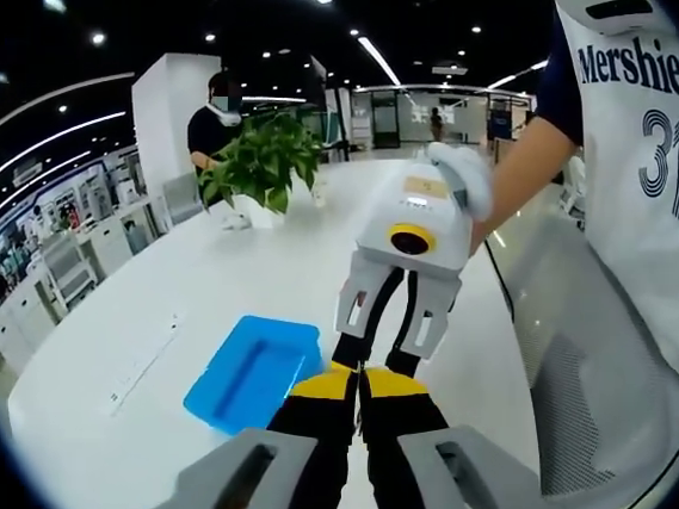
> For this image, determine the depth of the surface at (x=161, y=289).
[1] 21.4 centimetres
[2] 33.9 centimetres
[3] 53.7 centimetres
3
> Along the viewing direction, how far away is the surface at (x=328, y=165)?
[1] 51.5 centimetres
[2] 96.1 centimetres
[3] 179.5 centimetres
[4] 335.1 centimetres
3
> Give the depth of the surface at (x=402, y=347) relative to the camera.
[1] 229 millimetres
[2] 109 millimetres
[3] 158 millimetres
3
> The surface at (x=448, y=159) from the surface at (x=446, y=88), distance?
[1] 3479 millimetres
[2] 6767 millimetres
2
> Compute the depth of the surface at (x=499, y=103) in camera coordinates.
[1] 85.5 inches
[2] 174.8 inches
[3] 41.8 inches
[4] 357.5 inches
2
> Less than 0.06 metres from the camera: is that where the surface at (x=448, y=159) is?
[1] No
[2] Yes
1
